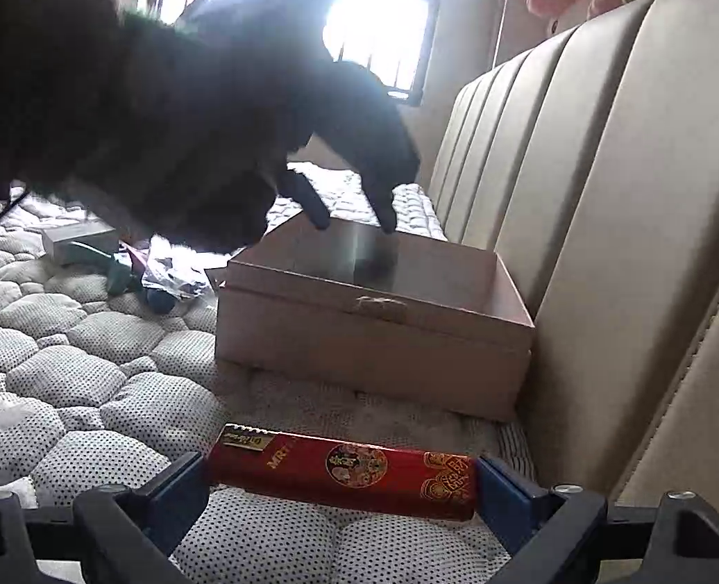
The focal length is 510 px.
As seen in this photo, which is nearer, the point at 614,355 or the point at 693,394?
the point at 693,394

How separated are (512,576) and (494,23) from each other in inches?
94.05

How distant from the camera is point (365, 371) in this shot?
0.322m

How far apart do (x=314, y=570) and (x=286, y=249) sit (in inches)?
12.29

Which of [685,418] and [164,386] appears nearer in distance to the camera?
[685,418]

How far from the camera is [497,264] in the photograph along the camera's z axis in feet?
1.541

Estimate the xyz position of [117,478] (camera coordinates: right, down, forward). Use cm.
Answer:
(-10.7, 8.1, 20.0)

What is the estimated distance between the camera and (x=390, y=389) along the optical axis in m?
0.324

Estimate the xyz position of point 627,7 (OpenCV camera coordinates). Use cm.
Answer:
(21.4, -23.2, 32.9)

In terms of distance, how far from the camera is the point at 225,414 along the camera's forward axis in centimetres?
28.6

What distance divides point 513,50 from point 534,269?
1.141 meters

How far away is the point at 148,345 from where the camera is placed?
333mm

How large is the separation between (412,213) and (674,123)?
2.604ft

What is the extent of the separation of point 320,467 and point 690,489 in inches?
5.40

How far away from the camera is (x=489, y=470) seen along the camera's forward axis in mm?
116

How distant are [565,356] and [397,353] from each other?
10.3cm

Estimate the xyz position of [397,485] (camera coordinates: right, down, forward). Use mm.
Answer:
(9, 46, 116)

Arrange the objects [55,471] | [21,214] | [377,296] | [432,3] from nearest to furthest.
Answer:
[55,471], [377,296], [21,214], [432,3]

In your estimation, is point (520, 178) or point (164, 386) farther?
point (520, 178)

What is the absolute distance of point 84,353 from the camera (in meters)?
0.303

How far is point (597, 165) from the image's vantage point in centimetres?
31.5

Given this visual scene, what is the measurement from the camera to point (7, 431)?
200mm

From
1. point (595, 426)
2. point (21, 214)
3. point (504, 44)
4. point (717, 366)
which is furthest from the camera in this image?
point (504, 44)
